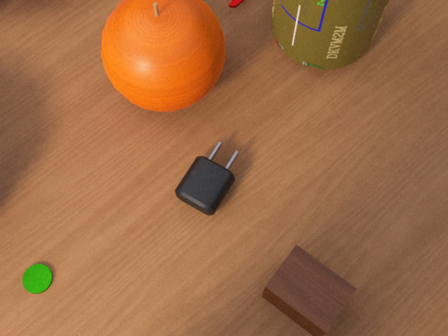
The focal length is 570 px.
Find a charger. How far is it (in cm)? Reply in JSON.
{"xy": [206, 183], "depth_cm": 35.3}
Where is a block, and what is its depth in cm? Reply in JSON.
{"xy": [308, 292], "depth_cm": 30.9}
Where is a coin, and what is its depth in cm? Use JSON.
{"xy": [37, 278], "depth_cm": 34.7}
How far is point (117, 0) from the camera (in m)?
0.424
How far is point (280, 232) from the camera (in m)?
0.358
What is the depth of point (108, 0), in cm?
42.4
